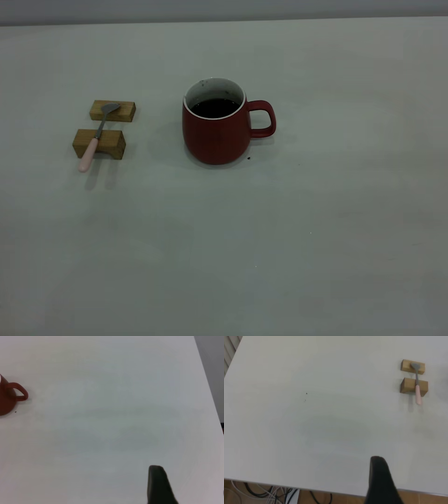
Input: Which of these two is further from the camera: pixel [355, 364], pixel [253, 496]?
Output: pixel [253, 496]
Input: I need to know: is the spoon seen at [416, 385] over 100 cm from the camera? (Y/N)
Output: N
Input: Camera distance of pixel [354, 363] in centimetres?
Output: 58.1 cm
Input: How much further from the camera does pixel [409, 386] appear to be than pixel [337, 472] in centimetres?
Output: 8.2 cm
